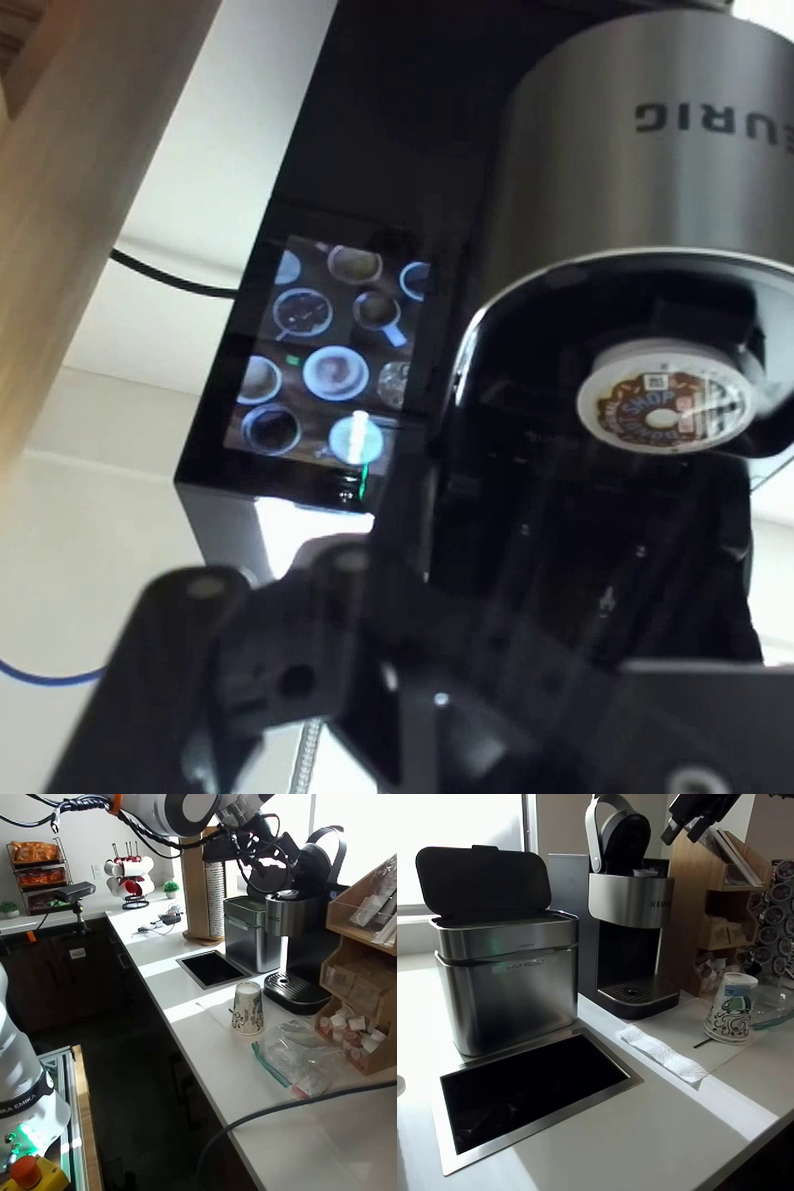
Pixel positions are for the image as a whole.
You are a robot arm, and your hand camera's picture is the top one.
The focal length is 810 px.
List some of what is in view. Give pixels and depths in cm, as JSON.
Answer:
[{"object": "printed lid", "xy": [666, 397], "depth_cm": 22.0}]

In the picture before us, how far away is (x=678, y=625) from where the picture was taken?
24.8cm

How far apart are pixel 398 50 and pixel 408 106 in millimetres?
34

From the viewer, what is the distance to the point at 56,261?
29.7cm

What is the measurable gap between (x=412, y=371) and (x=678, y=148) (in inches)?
5.17

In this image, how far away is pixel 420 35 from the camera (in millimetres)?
381

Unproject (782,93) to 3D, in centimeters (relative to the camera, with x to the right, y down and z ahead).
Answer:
(10.5, -8.3, 21.1)

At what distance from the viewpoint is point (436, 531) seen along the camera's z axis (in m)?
0.268

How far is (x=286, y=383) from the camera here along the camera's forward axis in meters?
0.291

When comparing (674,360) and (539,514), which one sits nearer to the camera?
(674,360)

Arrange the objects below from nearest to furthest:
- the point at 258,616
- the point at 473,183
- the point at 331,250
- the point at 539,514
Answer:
the point at 258,616 → the point at 539,514 → the point at 331,250 → the point at 473,183

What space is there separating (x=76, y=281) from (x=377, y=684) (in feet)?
0.881

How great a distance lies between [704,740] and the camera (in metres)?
0.072

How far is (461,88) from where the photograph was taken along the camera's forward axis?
36.9 centimetres

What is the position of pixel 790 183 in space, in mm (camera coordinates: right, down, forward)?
(99, -54, 195)

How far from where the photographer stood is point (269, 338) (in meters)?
0.298

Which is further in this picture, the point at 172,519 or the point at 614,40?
the point at 172,519

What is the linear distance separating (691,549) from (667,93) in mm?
146
